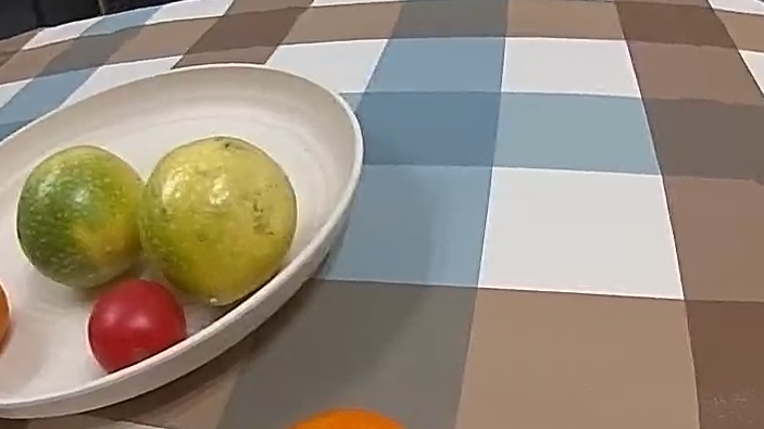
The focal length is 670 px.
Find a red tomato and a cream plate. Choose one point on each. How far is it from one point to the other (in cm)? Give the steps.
Red tomato: at (139, 319), depth ≈ 19.3 cm
Cream plate: at (42, 368), depth ≈ 22.3 cm
Offset across the image ≈ 5.1 cm
Depth offset = 22.3 - 19.3 = 3.0 cm
Straight-line distance = √(offset across the image² + depth offset²) = √(5.1² + 3.0²) = 5.9 cm
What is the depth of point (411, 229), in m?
0.248
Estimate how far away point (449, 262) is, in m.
0.232
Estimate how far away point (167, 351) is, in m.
0.180
